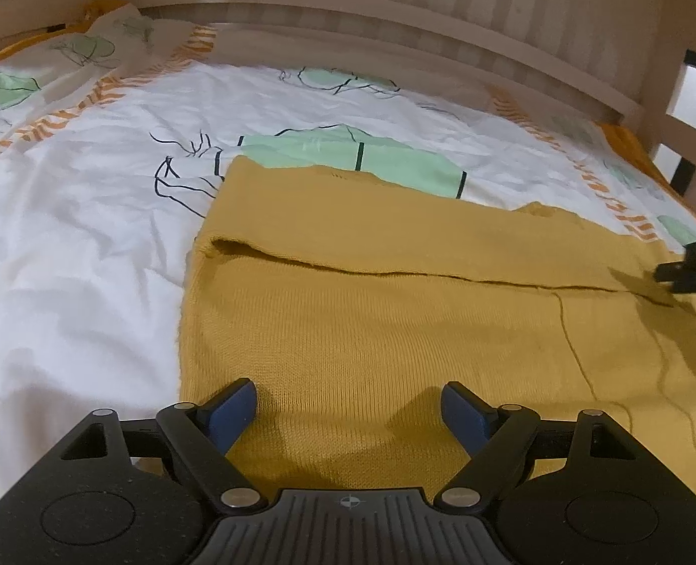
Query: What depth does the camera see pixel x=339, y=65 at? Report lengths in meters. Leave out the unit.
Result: 0.817
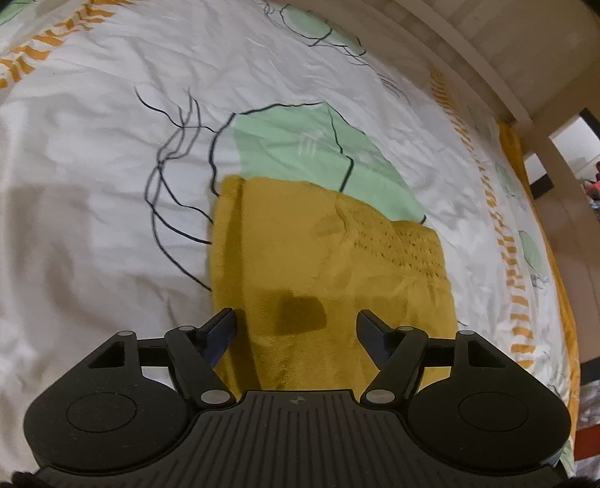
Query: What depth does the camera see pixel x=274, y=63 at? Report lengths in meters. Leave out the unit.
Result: 0.323
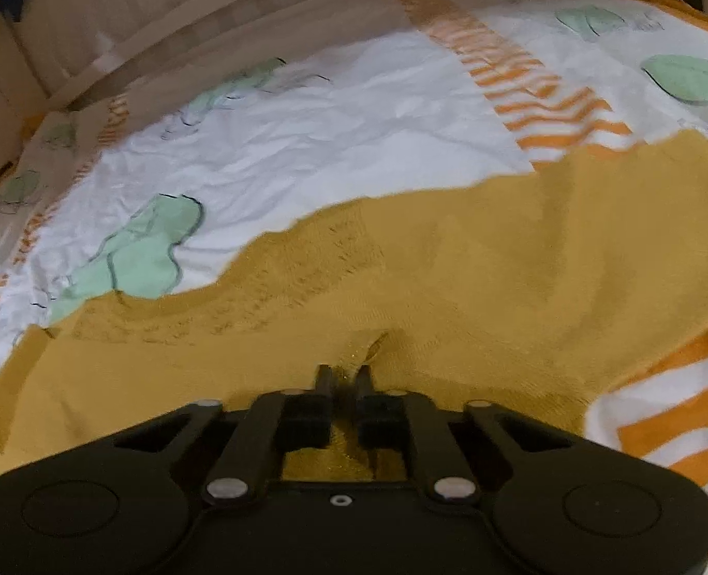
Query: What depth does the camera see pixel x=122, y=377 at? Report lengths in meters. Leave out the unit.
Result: 0.203
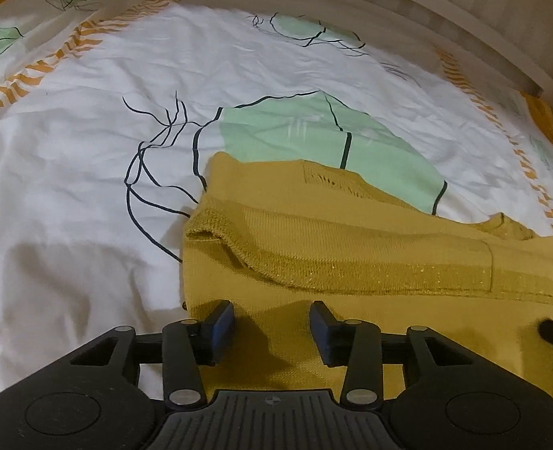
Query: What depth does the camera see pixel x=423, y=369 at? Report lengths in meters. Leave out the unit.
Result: 0.067
